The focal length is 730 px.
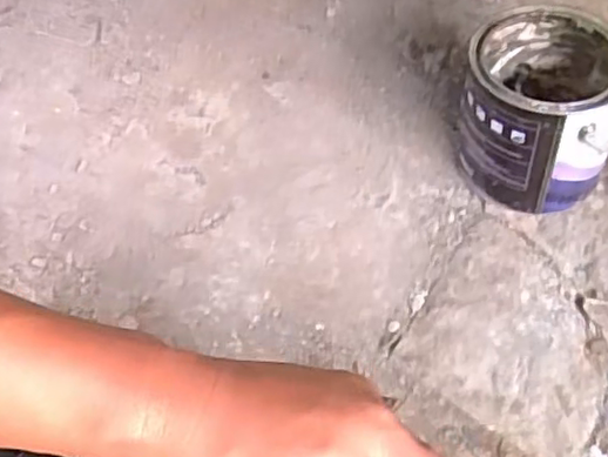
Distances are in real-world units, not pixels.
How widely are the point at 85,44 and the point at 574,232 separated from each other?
23.08 inches

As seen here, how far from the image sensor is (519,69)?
750 millimetres

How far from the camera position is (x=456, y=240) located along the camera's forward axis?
73.4cm

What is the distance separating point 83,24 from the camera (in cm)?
86.5

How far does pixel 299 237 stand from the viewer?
29.61 inches

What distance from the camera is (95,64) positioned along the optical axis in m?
0.838

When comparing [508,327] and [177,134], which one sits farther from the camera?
[177,134]

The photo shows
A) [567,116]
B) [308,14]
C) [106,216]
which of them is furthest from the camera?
[308,14]

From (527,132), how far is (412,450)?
43.6cm

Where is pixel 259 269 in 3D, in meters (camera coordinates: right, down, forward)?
(-0.044, 0.040, 0.740)

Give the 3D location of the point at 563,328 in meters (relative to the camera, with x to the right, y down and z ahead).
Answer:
(0.237, 0.090, 0.677)

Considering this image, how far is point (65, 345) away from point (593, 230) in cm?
60.4

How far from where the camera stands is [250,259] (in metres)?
0.744

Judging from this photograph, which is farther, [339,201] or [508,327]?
[339,201]

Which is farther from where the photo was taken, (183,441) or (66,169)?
(66,169)

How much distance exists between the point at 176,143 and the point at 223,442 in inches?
22.70

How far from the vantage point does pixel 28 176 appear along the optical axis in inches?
29.82

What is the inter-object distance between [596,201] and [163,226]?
1.456 feet

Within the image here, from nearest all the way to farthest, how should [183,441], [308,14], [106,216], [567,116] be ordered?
[183,441], [567,116], [106,216], [308,14]

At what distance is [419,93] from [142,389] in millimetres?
633

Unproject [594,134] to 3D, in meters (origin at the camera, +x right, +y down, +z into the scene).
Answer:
(0.255, -0.083, 0.634)

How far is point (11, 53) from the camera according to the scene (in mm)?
838

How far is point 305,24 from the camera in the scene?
0.880m
